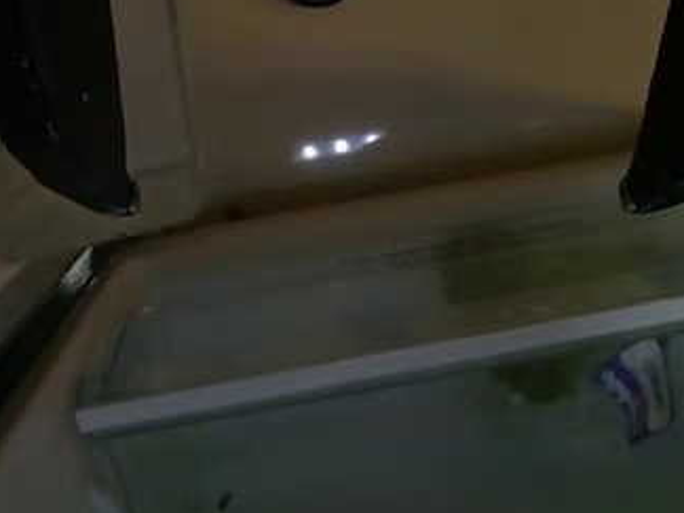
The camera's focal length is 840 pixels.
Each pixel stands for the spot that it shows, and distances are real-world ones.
Can you estimate how far pixel (81,106) is from pixel (146,387)?
11.5 inches
What's the depth of pixel (41,41) in this frame?
3.1 inches
How far away from the viewer does pixel (79,83) sit?
3.5 inches
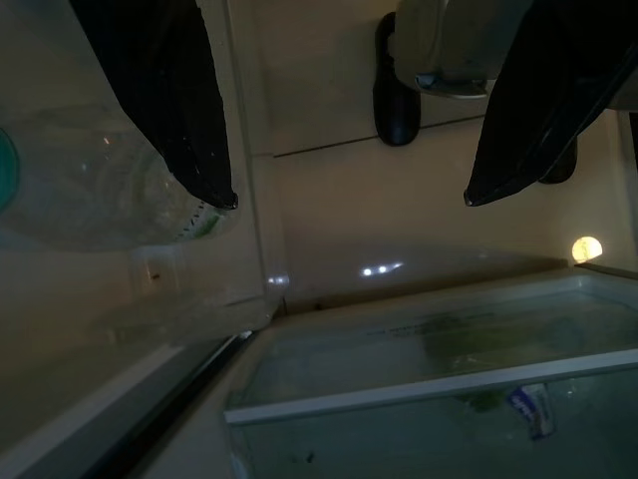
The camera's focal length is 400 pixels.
Can you estimate how far pixel (349,391) is from pixel (161,86)?
11.0 inches
What's the depth of pixel (170,151) in this frame?
3.3 inches
How far away from the viewer does pixel (213,199) sit?
3.9 inches
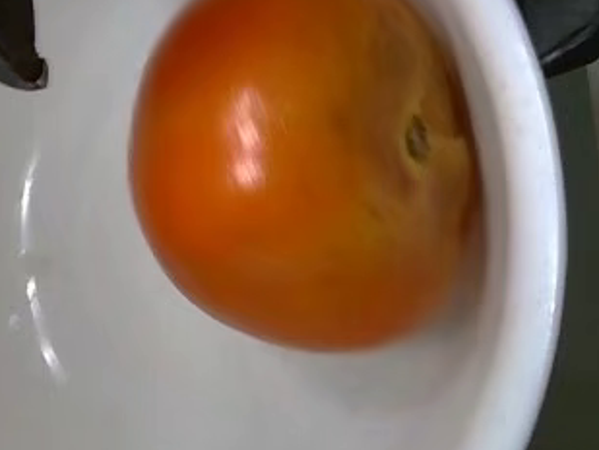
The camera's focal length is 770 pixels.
Can you estimate how far pixel (49,148) is from the orange-red tomato near (305,152)?
3.5 inches
What's the depth of pixel (522,59) in this frame?
3.6 inches
How far away from the viewer does pixel (347,37) sit?
4.0 inches
